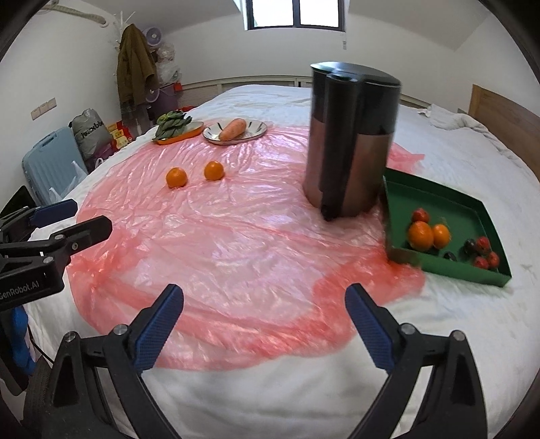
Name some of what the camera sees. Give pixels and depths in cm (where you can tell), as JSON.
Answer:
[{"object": "tall dark kettle", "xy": [351, 142], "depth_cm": 19.6}, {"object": "green tray", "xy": [435, 199], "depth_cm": 33.1}, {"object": "suitcase", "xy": [51, 162]}]

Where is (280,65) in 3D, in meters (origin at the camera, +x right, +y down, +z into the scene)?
(0.148, -1.501, 1.510)

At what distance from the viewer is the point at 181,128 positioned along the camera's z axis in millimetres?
584

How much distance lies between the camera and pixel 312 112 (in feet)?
0.86

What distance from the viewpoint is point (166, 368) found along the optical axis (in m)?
0.14

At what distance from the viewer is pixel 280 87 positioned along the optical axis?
1195 mm

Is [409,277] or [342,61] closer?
[409,277]

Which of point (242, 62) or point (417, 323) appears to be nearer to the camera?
point (417, 323)

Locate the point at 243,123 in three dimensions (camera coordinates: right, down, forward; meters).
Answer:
(-0.065, -0.312, 0.576)

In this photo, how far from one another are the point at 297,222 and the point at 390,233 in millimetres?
134

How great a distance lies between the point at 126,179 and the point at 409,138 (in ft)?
2.90

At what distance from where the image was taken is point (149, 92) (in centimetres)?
145.1

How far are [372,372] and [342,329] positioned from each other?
56 mm

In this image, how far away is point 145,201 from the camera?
34.8 cm

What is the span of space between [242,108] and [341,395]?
36.03 inches

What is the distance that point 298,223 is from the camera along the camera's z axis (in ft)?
0.96

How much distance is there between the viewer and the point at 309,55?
136.9 centimetres

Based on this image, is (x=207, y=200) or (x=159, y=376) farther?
(x=207, y=200)
